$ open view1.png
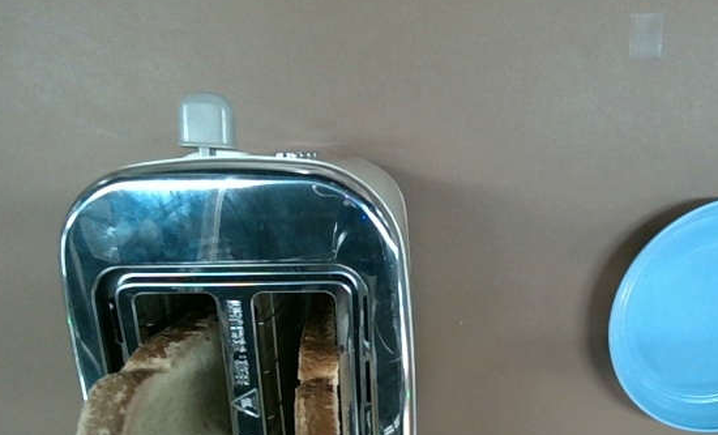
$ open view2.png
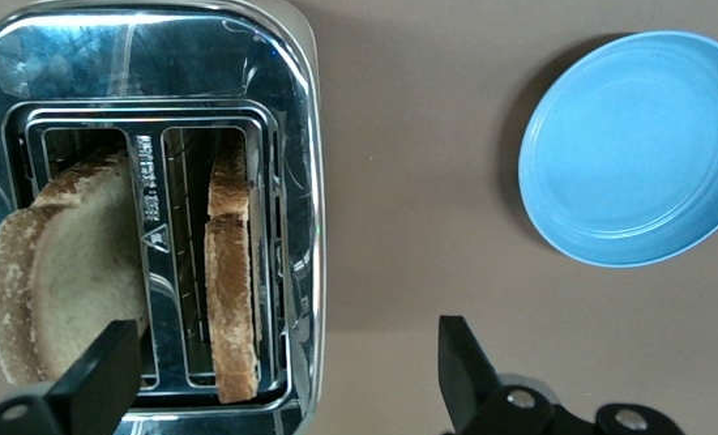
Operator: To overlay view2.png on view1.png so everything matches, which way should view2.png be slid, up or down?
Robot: Down
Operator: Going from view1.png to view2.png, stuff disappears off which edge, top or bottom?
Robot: Top
